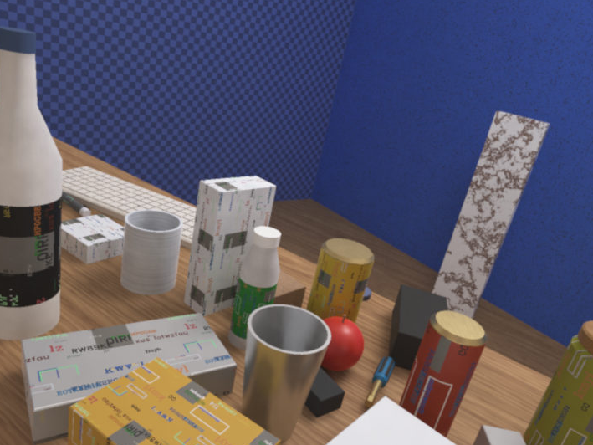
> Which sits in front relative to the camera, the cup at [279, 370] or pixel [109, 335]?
The nearer one is the cup at [279, 370].
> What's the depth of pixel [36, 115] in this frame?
Depth: 0.446 meters.
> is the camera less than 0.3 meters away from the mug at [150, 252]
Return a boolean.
false
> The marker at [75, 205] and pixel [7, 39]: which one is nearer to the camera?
Pixel [7, 39] is closest.
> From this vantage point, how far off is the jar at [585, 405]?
Estimated at 0.438 meters.
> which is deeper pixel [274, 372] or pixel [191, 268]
Pixel [191, 268], it's more distant.
